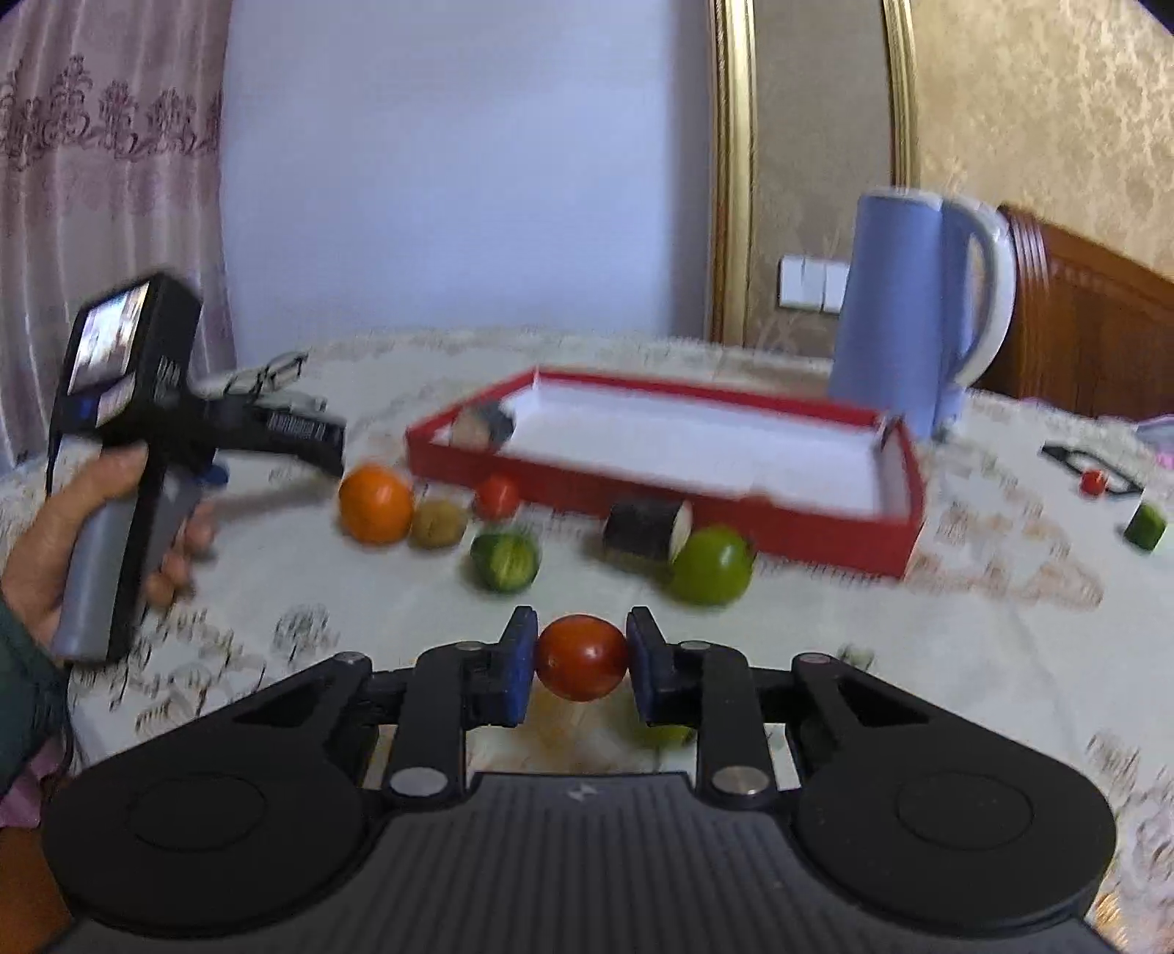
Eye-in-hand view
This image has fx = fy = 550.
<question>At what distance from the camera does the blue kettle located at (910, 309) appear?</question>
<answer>41.4 cm from the camera.</answer>
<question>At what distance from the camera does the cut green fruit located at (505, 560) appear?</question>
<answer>24.1 cm from the camera.</answer>
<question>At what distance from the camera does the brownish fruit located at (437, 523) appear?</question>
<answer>27.4 cm from the camera.</answer>
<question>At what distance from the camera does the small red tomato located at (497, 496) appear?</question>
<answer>30.5 cm from the camera.</answer>
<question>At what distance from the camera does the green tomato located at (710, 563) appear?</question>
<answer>23.1 cm from the camera.</answer>
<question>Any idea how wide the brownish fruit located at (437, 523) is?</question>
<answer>I'd put it at 2.9 cm.</answer>
